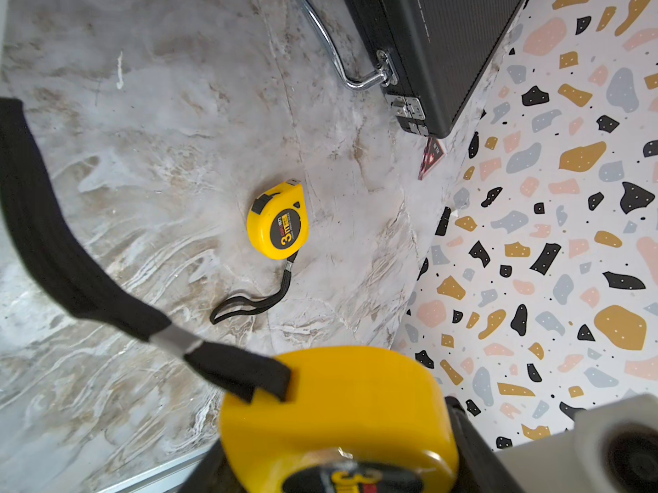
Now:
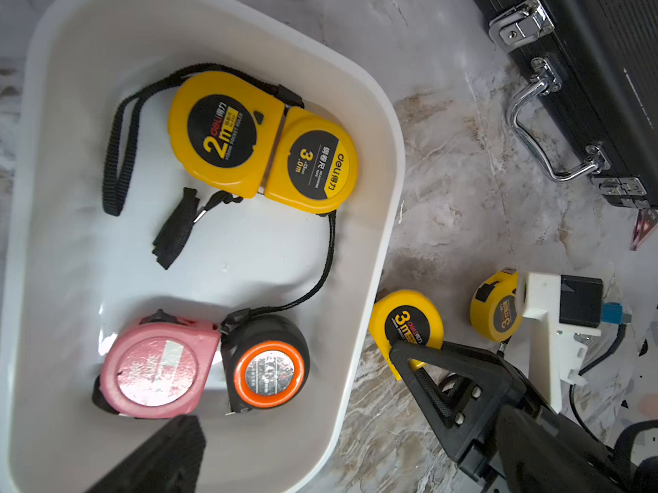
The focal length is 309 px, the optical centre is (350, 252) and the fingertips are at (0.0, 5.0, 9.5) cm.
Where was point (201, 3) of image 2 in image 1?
out of view
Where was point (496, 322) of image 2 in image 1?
[273, 238]
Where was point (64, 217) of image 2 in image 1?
out of view
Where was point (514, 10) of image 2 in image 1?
out of view
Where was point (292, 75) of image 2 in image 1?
out of view
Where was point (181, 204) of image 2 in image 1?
out of view
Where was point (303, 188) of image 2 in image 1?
out of view
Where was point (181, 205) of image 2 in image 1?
out of view
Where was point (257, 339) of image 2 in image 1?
out of view
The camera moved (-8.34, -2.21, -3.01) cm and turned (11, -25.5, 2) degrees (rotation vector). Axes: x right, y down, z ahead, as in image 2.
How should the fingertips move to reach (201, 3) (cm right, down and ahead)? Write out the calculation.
In image 1: out of view, so can't triangulate
Depth ≈ 12.6 cm
Right of the camera ≈ -6.1 cm
Down from the camera ≈ -9.5 cm
From the fingertips = (right, down, depth) − fingertips = (-6.1, -9.5, 12.6) − (0.0, 5.0, 9.5) = (-6.1, -14.5, 3.1) cm
Between the fingers? no
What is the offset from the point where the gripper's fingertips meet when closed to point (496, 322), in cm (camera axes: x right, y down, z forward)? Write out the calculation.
In image 1: (273, 238)
Lens distortion: small
With the camera's turn undone = (273, 238) rotated by (-11, 25.5, -2) degrees = (414, 299)
Disparity in x = 414 − 496 = -82 px
Pixels from centre = 414 − 350 = 64 px
Depth = (focal length × move right − pixels from centre × move ahead) ÷ disparity = (309 × (-8.34) − 64 × (-3.01)) ÷ (-82) = (-2577.06 − (-192.64)) ÷ (-82) = -2384.42 ÷ (-82) = 29.1 cm
Right of the camera ≈ 13.7 cm
Down from the camera ≈ 6.1 cm
From the fingertips = (right, down, depth) − fingertips = (13.7, 6.1, 29.1) − (0.0, 5.0, 9.5) = (13.7, 1.1, 19.6) cm
Between the fingers? no
